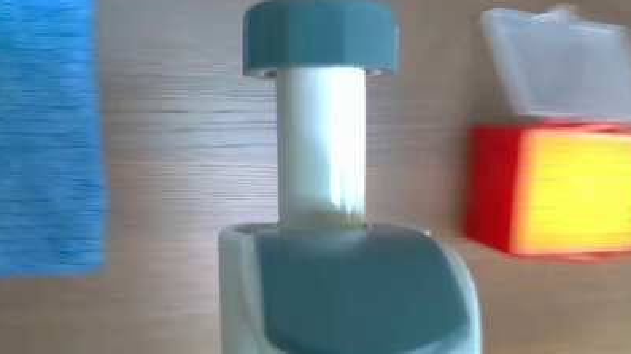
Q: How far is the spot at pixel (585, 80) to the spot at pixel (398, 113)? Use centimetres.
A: 16 centimetres
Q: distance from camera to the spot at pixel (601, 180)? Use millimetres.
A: 340 millimetres
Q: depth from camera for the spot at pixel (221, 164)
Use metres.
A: 0.31 metres
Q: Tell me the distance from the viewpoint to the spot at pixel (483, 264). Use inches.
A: 15 inches
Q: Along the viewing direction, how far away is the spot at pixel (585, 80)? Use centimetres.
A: 39 centimetres
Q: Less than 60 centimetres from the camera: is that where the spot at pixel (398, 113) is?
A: yes
